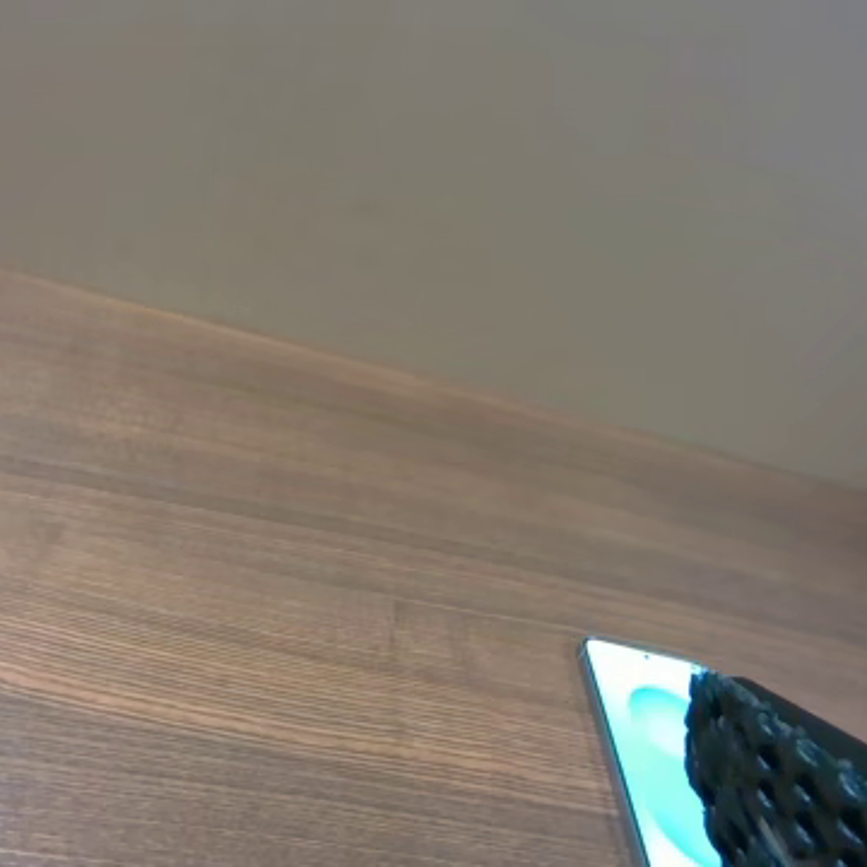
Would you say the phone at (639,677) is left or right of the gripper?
right
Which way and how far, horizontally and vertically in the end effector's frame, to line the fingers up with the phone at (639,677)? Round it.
right by 0.15 m, then down by 0.20 m
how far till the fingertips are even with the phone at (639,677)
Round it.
about 0.22 m
